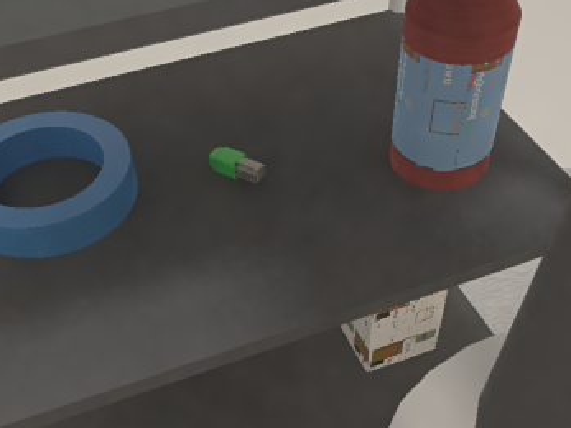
Between the bottle located at (x=453, y=76) and the plug located at (x=236, y=165), how far is it? I need it in inches. -> About 6 in.
what is distance of the bottle located at (x=453, y=76) to the camera
I need it in inches. -> About 16 in.
What distance separates the plug located at (x=236, y=165) from the camera? I need it in inches. -> About 19 in.
distance from camera to the spot at (x=46, y=418)? I need it in inches. -> About 14 in.
The spot at (x=249, y=241) is how far from the camera? I need it in inches. -> About 17 in.
Which is nearer to us in this shot, the spot at (x=568, y=163) or the spot at (x=28, y=377)? -> The spot at (x=28, y=377).
Quick check: how far is the spot at (x=392, y=354) from the spot at (x=249, y=241)? I need it in inches. -> About 8 in.
